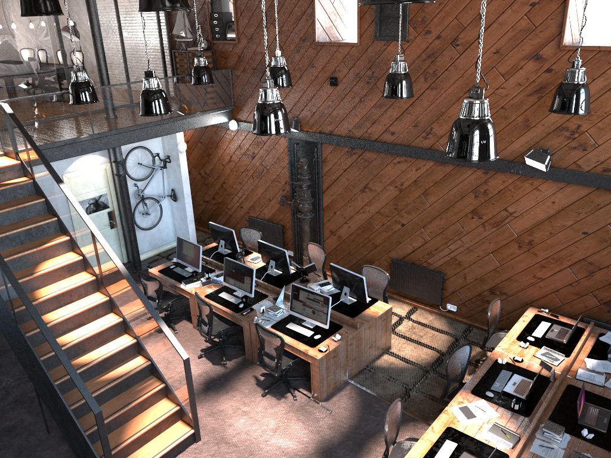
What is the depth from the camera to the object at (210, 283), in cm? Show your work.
Edge pixels: (201, 283), (221, 281)
Actual size parallel to the image plane ≈ 34.8 cm
Size in the image = √((221 - 201)² + (283 - 281)²) = 20 px
Focal length ≈ 530 px
Distance from the camera = focal length · actual size / size in the image = 530 · 34.8 / 20 = 922.2 cm
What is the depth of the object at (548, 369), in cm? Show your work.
Edge pixels: (541, 360), (554, 381)
Actual size parallel to the image plane ≈ 30.2 cm
Size in the image = √((554 - 541)² + (381 - 360)²) = 25 px
Distance from the camera = focal length · actual size / size in the image = 530 · 30.2 / 25 = 640.2 cm
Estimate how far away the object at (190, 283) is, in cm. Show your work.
Edge pixels: (181, 284), (201, 280)
Actual size parallel to the image plane ≈ 35.2 cm
Size in the image = √((201 - 181)² + (284 - 280)²) = 20 px
Distance from the camera = focal length · actual size / size in the image = 530 · 35.2 / 20 = 932.8 cm
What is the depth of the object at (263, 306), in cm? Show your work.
Edge pixels: (255, 310), (271, 302)
Actual size parallel to the image plane ≈ 28.6 cm
Size in the image = √((271 - 255)² + (310 - 302)²) = 18 px
Distance from the camera = focal length · actual size / size in the image = 530 · 28.6 / 18 = 842.1 cm
